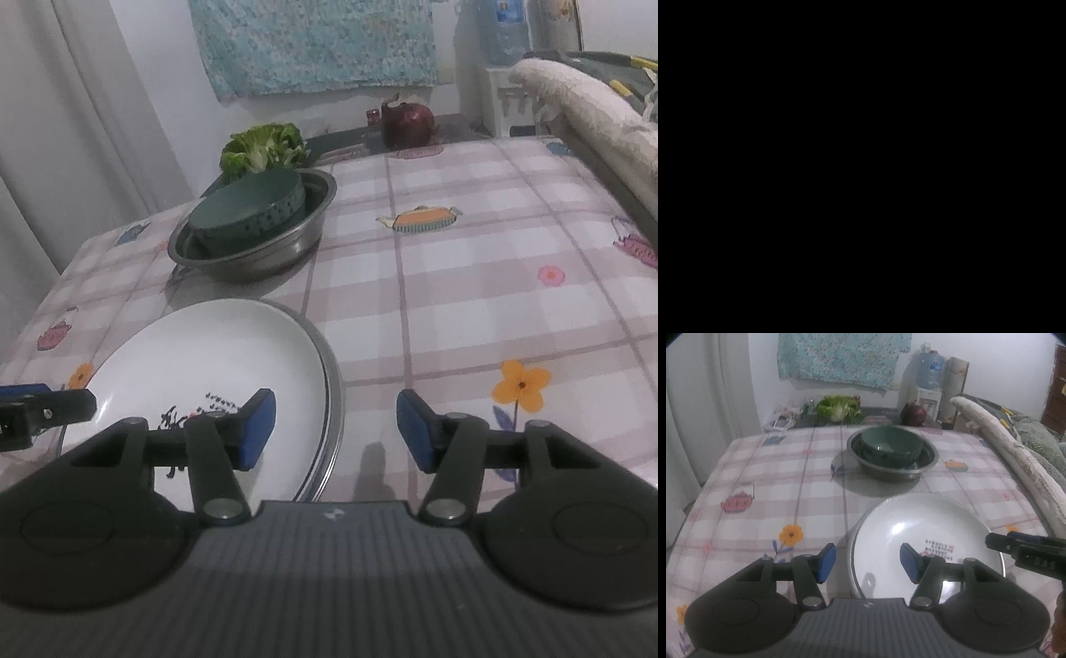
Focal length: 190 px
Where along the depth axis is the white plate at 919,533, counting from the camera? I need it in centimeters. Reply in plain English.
The white plate at 919,533 sits 23.8 centimeters from the camera.

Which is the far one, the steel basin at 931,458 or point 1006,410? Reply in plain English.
Of the steel basin at 931,458 and point 1006,410, the one with the larger depth is point 1006,410.

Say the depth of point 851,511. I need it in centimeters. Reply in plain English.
The distance from the camera to point 851,511 comes out to 27.7 centimeters.

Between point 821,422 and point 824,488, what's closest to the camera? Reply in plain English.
Of point 824,488 and point 821,422, the one nearer the lens is point 824,488.

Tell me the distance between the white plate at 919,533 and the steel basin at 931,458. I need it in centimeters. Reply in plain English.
The Euclidean distance from the white plate at 919,533 to the steel basin at 931,458 measures 15.4 centimeters.

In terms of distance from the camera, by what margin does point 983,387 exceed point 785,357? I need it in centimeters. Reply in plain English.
Compared with point 785,357, point 983,387 is farther from the lens by 20.8 centimeters.

